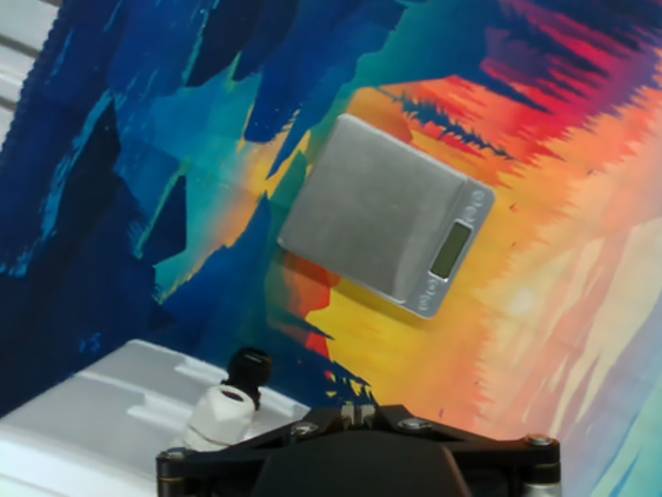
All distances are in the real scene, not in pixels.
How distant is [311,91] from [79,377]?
8.71 inches

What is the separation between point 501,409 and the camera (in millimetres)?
419

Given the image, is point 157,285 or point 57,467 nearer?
point 57,467

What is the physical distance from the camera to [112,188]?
414mm

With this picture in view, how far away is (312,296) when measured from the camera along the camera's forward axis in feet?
1.367

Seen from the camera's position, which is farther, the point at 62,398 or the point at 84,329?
the point at 84,329

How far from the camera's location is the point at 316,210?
0.404 m

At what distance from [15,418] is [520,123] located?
13.08 inches

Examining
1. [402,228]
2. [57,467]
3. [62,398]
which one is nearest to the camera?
[57,467]

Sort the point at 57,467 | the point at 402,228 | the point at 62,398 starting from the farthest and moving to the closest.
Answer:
1. the point at 402,228
2. the point at 62,398
3. the point at 57,467

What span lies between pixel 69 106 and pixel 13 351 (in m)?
0.163

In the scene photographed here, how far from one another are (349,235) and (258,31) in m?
0.144

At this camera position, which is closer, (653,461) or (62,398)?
(62,398)

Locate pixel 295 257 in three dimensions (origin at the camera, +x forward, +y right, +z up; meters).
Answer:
(0.415, -0.023, -0.006)

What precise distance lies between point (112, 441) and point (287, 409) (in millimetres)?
147

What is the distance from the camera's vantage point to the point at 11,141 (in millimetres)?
413

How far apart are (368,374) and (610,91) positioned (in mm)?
248

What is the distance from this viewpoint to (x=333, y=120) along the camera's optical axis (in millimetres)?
411

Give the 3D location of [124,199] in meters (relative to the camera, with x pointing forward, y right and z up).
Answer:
(0.414, -0.134, 0.032)

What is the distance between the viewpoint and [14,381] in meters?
0.420

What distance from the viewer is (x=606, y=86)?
409 mm

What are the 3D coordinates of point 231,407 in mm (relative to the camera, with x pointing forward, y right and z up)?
(265, -42, -67)

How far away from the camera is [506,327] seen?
0.416 meters
